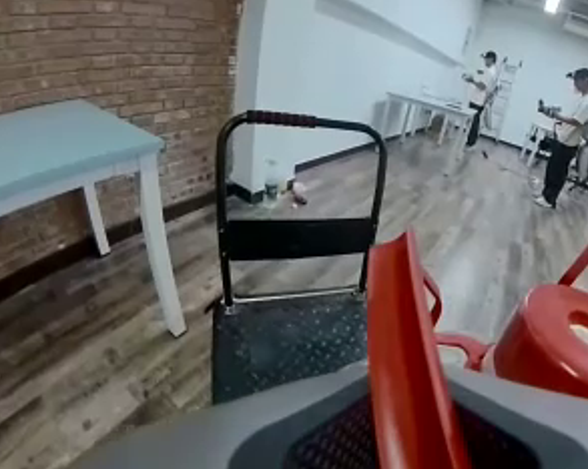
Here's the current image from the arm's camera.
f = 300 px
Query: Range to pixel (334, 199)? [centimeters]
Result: roughly 223.3 cm
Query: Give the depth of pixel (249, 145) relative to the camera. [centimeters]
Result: roughly 189.3 cm
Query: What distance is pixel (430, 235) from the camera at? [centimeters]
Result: roughly 188.4 cm
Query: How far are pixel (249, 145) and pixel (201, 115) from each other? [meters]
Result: roughly 0.337 m
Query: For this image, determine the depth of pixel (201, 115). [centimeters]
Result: roughly 172.6 cm
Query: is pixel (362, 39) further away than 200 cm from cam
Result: yes
